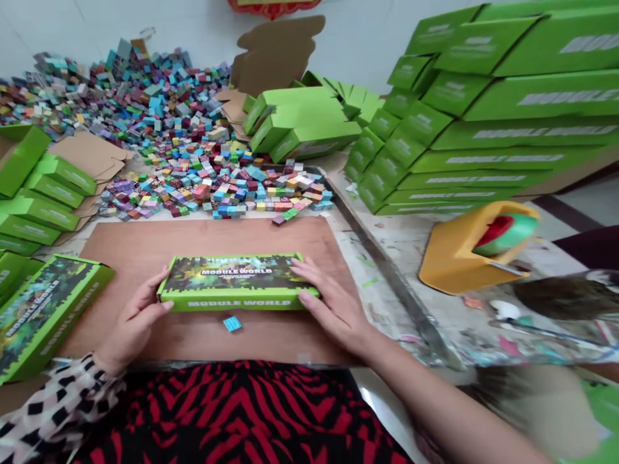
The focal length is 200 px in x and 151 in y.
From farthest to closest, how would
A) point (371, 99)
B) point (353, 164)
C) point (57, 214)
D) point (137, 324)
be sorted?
point (371, 99) > point (353, 164) > point (57, 214) > point (137, 324)

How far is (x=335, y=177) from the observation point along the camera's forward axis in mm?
619

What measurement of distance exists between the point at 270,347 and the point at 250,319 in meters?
0.054

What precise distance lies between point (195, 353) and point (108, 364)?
0.121 meters

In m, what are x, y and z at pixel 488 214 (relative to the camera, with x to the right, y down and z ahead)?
(0.263, -0.038, 0.489)

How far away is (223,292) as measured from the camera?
250 mm

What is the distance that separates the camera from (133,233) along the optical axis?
1.080 ft

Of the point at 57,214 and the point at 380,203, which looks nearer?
the point at 57,214

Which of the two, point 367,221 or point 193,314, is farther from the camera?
point 367,221

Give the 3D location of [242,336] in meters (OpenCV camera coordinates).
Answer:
(-0.093, 0.207, 0.290)

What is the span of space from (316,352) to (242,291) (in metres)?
0.166

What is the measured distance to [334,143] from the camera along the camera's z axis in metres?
0.601

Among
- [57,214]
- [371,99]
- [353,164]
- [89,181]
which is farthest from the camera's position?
[371,99]

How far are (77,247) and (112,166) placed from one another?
294mm

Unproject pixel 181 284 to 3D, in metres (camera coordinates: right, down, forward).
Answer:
(-0.168, 0.100, 0.240)

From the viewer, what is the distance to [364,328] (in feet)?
0.917

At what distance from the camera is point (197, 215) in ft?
1.346

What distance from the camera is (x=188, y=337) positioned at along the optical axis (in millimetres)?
260

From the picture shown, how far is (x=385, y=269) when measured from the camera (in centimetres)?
43.2

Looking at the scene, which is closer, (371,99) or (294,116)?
(294,116)

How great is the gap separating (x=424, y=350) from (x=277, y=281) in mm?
247

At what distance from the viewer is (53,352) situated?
17.1 centimetres

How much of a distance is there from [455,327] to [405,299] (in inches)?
3.23
